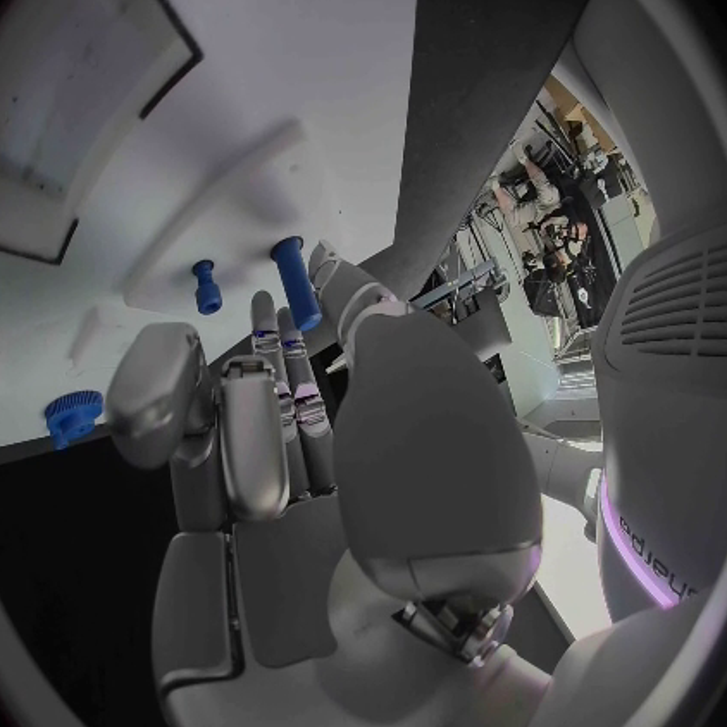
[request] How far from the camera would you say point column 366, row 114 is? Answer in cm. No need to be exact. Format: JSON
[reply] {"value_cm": 8}
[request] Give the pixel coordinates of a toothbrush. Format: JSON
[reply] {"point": null}
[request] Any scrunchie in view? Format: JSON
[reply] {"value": false}
